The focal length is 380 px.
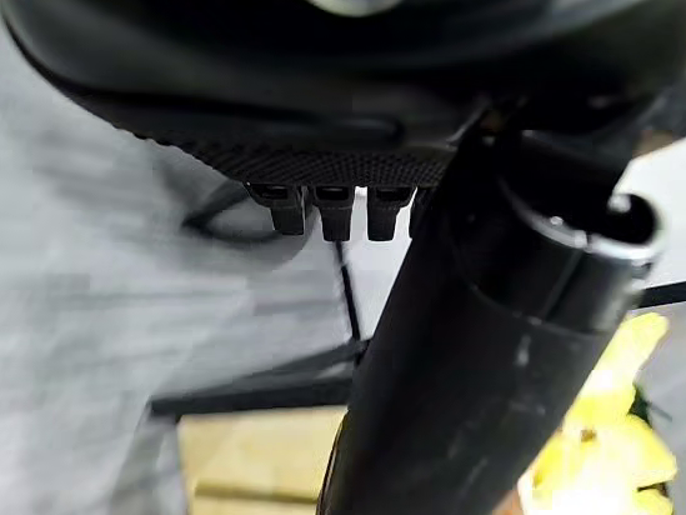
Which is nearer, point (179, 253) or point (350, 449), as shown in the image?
point (350, 449)

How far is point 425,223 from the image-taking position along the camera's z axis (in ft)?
0.200

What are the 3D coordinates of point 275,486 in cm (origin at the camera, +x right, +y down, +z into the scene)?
(-9.8, 33.5, 54.4)

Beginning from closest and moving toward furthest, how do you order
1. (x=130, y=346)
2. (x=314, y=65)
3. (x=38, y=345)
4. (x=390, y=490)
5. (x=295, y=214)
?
(x=314, y=65)
(x=390, y=490)
(x=295, y=214)
(x=38, y=345)
(x=130, y=346)

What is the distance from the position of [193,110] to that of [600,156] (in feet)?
0.186

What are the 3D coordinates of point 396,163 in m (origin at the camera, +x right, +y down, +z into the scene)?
(0.010, -0.017, 0.072)

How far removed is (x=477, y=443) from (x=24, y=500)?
0.757 metres

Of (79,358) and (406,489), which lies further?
(79,358)

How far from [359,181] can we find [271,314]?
0.913 m

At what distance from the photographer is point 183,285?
0.818 metres

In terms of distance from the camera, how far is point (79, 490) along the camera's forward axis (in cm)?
60.1

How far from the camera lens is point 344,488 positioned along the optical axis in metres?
0.077

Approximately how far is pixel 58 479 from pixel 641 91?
2.622 ft

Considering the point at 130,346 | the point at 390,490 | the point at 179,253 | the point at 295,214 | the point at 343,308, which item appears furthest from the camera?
the point at 343,308

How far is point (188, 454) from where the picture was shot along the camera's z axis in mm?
703

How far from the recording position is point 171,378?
0.753 meters

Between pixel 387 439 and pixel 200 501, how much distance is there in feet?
2.543

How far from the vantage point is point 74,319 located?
66.4 centimetres

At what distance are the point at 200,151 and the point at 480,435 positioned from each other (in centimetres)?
7.2

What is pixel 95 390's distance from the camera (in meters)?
0.654

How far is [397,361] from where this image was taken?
0.063m

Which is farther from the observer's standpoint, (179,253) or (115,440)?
(179,253)

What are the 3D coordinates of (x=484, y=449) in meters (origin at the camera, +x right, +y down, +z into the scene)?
(0.023, 0.032, 0.060)
